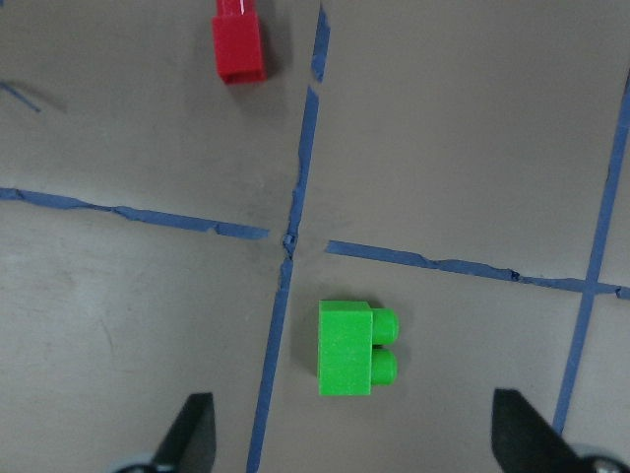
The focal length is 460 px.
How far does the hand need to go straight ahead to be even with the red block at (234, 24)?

0.16 meters

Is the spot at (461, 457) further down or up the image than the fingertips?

down

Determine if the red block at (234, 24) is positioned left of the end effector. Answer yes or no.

yes

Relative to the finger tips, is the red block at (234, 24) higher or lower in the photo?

higher

